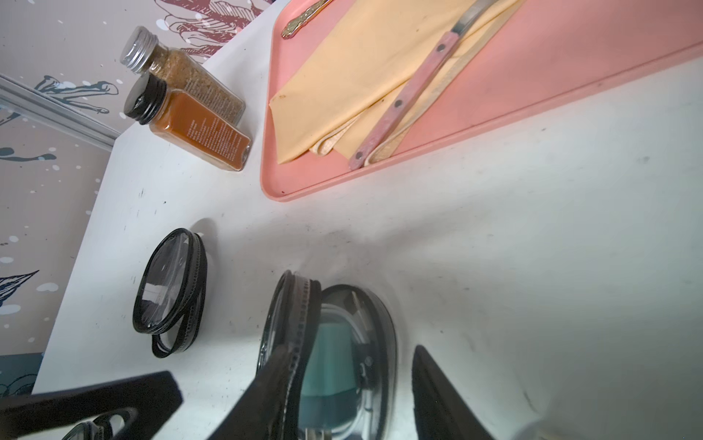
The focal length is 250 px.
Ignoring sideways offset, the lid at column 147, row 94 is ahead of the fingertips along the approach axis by 16.9 cm.
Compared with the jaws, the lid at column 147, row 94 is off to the left.
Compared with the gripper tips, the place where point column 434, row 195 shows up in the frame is higher.
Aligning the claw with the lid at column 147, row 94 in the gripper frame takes 17.5 cm left and 8.2 cm up.
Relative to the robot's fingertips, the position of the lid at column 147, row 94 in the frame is higher.
